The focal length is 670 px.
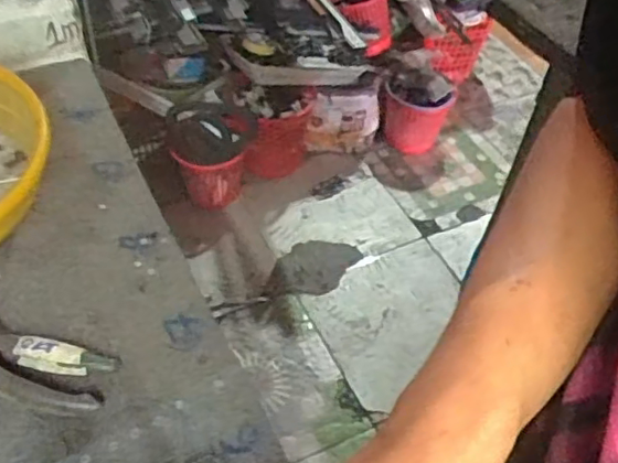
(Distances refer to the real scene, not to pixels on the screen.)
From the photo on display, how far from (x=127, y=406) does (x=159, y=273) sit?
12.5cm

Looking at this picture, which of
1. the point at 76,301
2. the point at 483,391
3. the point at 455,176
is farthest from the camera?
the point at 455,176

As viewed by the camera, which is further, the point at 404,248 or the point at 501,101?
the point at 501,101

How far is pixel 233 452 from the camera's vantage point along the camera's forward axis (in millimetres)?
467

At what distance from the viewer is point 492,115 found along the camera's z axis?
6.960 feet

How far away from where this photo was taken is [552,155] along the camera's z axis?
36.1 cm

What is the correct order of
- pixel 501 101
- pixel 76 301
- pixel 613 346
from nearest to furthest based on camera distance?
1. pixel 613 346
2. pixel 76 301
3. pixel 501 101

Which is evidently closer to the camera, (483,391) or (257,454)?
(483,391)

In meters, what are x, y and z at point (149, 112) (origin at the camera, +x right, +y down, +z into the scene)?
(-0.415, -0.309, 1.721)

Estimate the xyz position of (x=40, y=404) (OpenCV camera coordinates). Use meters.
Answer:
(-0.190, 0.122, 0.463)

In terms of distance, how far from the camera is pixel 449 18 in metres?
1.885

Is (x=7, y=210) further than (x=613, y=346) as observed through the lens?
Yes

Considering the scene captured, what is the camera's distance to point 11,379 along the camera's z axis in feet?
1.530

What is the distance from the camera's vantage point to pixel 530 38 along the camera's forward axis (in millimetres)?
693

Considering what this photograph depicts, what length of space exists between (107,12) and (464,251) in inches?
42.03

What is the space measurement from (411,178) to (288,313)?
57.8 centimetres

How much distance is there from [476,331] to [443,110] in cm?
162.2

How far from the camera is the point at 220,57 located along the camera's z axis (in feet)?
6.238

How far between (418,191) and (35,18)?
1342 mm

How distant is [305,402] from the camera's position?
147.8 centimetres

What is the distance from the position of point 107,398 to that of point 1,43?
436 mm

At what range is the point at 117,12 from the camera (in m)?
1.535

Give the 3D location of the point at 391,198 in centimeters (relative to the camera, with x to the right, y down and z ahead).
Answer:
(22.8, -9.1, 187.8)
